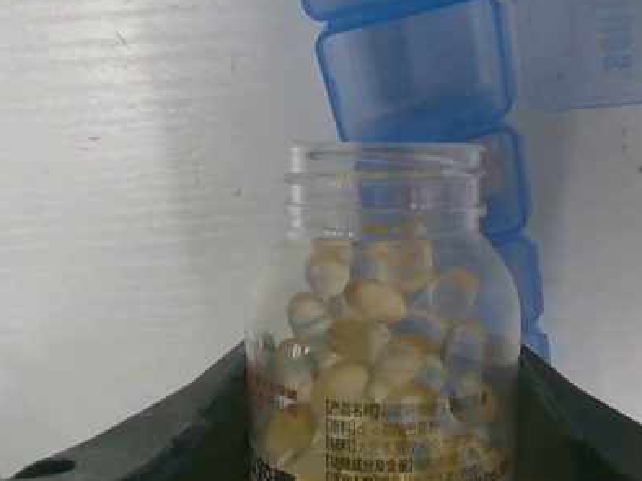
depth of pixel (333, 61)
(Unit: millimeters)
133 millimeters.
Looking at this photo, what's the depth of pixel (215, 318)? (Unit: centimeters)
19.2 centimeters.
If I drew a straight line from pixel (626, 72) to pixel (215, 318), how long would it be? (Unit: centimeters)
12.9 centimeters.
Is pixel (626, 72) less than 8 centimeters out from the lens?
No.
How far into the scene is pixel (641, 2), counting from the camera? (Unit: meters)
0.115 meters.
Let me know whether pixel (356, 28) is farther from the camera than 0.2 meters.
No.
